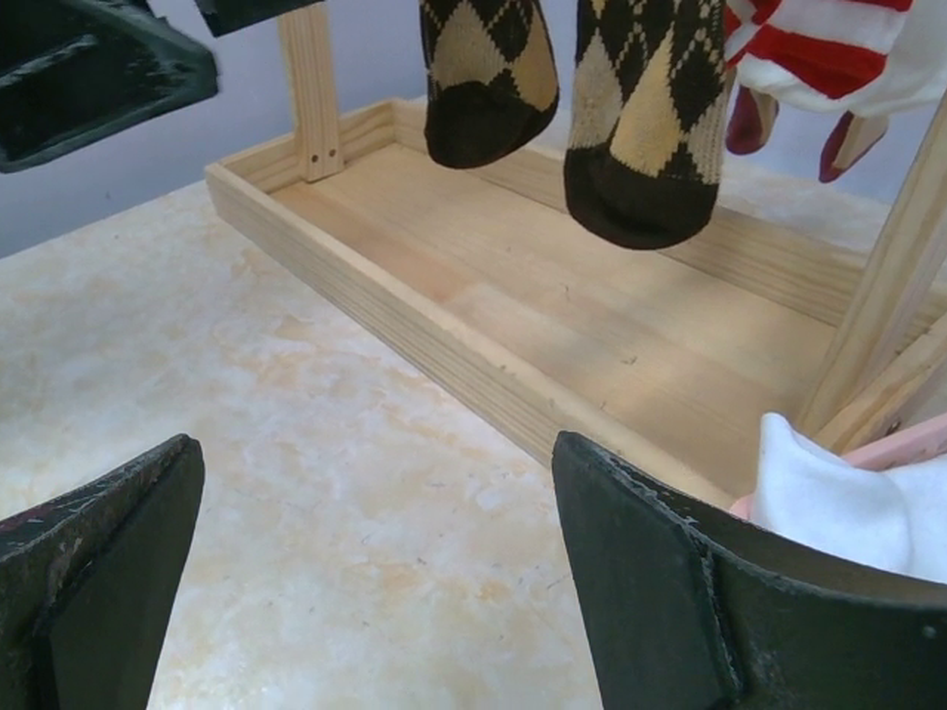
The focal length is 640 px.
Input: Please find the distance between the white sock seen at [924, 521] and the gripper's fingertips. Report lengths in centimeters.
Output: 21.7
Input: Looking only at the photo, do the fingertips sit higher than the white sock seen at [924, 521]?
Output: yes
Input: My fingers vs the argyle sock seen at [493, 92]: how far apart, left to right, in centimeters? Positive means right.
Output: +4.7
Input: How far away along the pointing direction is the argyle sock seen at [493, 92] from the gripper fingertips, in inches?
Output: 7.4
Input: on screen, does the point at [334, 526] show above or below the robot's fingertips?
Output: below
